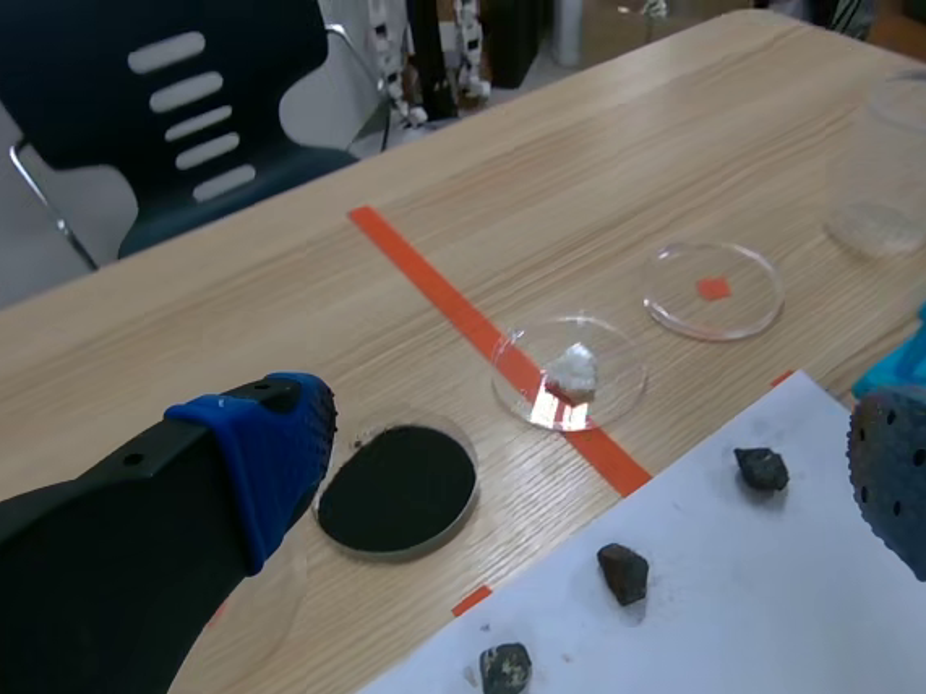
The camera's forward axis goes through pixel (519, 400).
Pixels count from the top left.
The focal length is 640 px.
Give me the signed offset of the small dark lumpy rock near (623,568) from the camera along each of the axes x right, y down, z forward, in inches.
Answer: [1.8, 2.9, 11.1]
